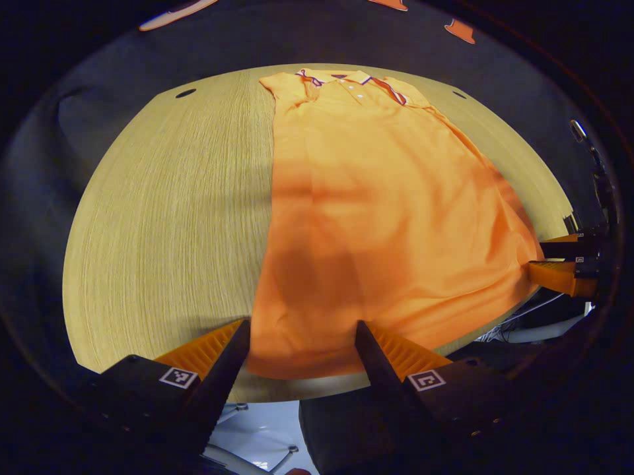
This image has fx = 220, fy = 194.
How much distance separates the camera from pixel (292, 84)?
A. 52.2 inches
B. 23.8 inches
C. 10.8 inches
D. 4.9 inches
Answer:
C. 10.8 inches
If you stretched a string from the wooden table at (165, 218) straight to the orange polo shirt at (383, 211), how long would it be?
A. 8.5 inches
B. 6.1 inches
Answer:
A. 8.5 inches
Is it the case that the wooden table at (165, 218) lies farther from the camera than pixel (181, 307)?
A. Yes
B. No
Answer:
A. Yes
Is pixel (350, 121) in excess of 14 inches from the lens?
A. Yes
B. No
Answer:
B. No
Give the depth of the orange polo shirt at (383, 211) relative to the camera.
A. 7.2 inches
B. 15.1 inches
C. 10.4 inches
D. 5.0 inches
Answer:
A. 7.2 inches
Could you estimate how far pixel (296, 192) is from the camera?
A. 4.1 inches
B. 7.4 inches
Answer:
B. 7.4 inches
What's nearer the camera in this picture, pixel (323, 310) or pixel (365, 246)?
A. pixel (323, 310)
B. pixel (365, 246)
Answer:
A. pixel (323, 310)
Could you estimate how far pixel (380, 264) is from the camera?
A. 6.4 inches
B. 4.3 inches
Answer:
A. 6.4 inches
